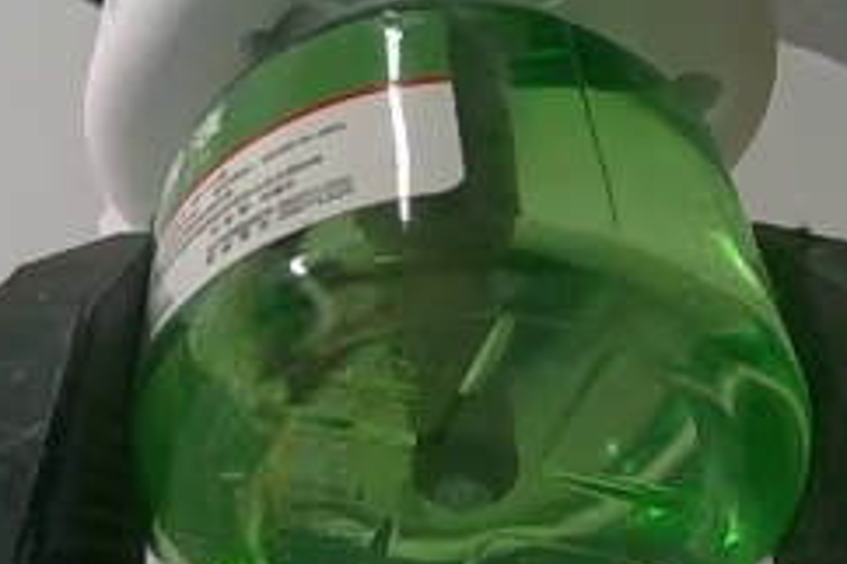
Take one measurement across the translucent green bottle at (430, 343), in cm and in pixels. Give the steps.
Real span ~ 3.7 cm
Edge pixels: (152, 343), (785, 343)
Span in pixels = 785 - 152 = 633 px
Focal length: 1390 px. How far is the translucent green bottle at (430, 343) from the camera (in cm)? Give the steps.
Distance = focal length * real span / span in pixels = 1390 * 3.7 / 633 = 8.1 cm
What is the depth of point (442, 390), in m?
0.082
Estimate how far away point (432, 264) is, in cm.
7.8
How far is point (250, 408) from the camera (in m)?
0.082
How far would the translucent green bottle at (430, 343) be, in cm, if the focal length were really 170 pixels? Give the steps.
Distance = focal length * real span / span in pixels = 170 * 3.7 / 633 = 1.0 cm
